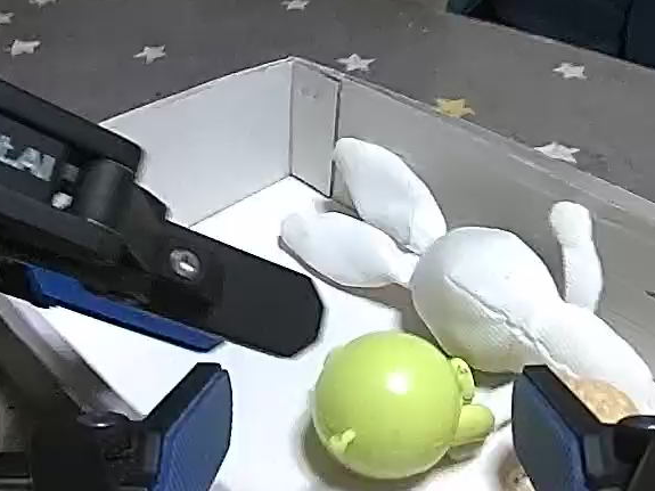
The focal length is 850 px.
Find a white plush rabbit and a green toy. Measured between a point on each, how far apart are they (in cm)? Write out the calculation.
White plush rabbit: pixel (486, 301), depth: about 30.0 cm
Green toy: pixel (392, 403), depth: about 25.8 cm
Difference across the image: about 4.4 cm
Depth difference = 30.0 - 25.8 = 4.2 cm
Total distance = sqrt(difference across the image^2 + depth difference^2) = sqrt(4.4^2 + 4.2^2) = 6.1 cm
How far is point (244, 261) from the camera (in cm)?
17.2
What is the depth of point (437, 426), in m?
0.258
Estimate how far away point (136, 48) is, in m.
0.577
